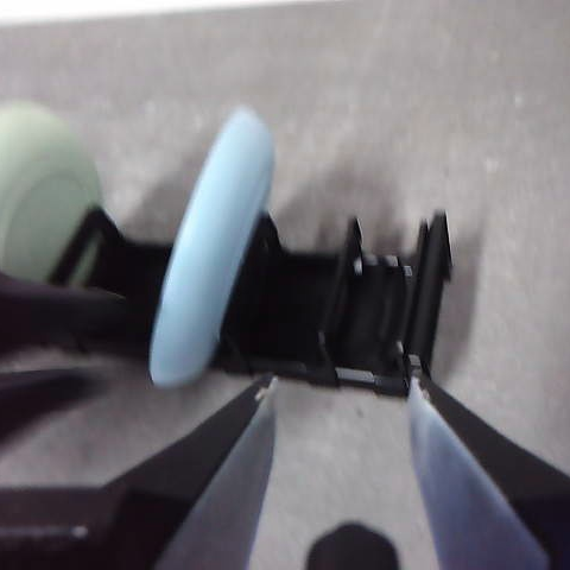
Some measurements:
Robot hand: nearer to the blue plate at column 210, row 251 or to the rack at column 369, row 309?

The blue plate.

If the hand keeps moving straight where it points, how far until the fingertips are level with the green plate at column 19, row 179?

Approx. 28.9 cm.

From the jaws, how far left or right is the green plate at column 19, row 179?

24.2 cm to the left.

